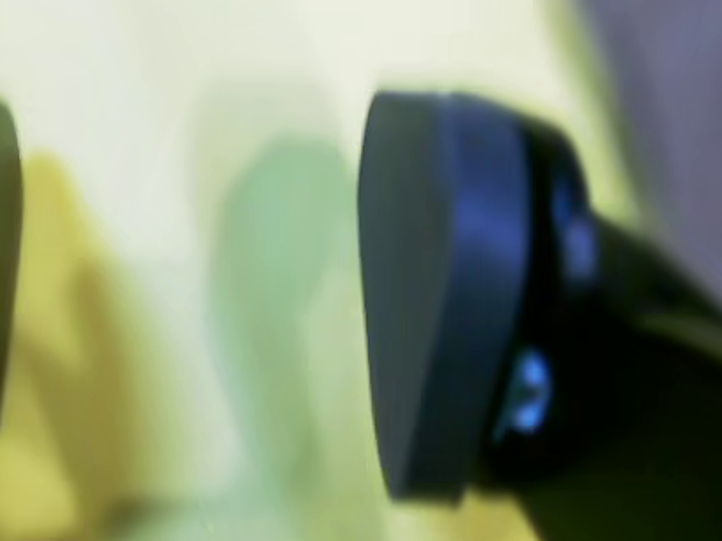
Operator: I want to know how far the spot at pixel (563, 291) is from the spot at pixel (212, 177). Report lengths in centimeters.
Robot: That's roughly 6.9 cm.
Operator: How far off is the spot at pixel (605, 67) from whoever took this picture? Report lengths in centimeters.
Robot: About 16.0 cm.
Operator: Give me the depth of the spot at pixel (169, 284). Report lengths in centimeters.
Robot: It's 13.9 cm away.
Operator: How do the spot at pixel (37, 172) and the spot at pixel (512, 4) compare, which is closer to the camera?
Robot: The spot at pixel (37, 172) sits closer.
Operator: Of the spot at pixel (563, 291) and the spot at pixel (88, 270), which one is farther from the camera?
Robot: The spot at pixel (88, 270) is the farther one.
